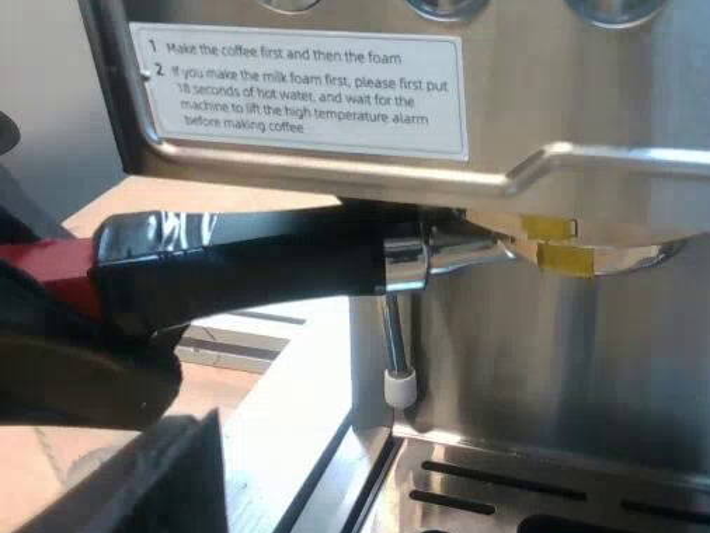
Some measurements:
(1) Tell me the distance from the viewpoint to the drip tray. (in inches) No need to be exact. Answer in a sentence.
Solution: From where the picture was taken, the drip tray is about 13 inches away.
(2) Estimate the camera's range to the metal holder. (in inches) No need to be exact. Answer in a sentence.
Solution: The image puts the metal holder at a depth of 8 inches.
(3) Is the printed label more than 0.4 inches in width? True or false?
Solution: true
